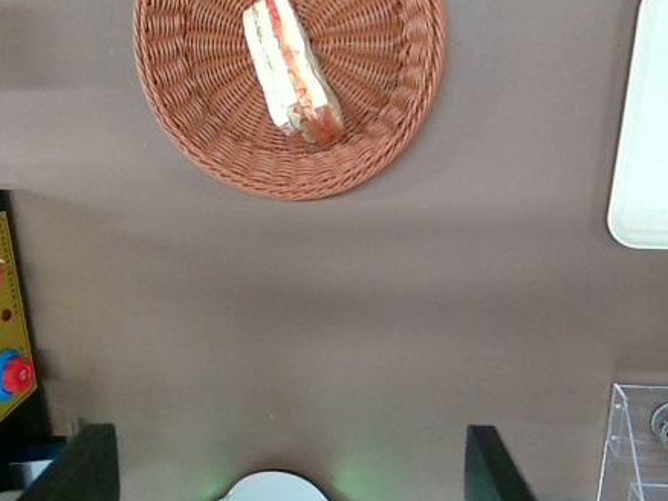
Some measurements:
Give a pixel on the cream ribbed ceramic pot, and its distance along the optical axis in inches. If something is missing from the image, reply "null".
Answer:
null
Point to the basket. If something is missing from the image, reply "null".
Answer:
(202, 69)
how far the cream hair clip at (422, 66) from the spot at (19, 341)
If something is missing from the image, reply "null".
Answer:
null
